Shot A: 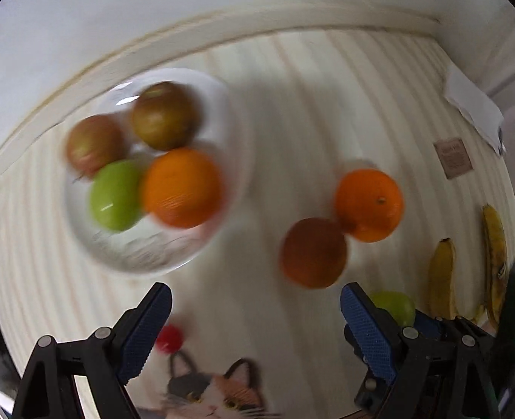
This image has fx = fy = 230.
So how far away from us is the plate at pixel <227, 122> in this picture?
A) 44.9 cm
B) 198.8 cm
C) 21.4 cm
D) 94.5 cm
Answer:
C
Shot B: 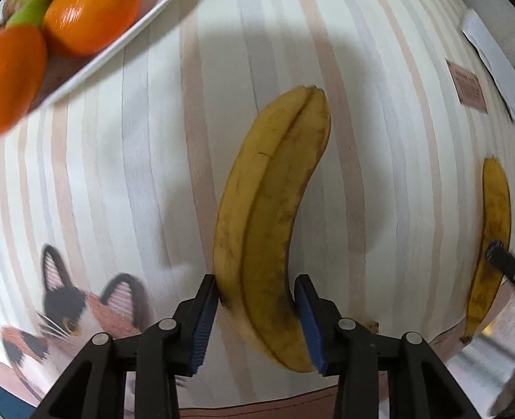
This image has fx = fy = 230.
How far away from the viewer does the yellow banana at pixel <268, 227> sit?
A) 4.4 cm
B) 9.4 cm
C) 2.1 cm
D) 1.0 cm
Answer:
B
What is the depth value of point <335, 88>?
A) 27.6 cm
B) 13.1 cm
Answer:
B
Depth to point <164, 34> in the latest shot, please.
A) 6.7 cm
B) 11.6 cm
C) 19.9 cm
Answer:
B
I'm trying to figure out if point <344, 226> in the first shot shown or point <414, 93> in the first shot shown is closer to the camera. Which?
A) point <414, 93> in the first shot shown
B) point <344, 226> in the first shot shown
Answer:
B
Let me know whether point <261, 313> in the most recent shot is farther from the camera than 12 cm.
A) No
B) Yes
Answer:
A
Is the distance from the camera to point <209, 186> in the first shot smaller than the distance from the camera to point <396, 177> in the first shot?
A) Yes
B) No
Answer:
A
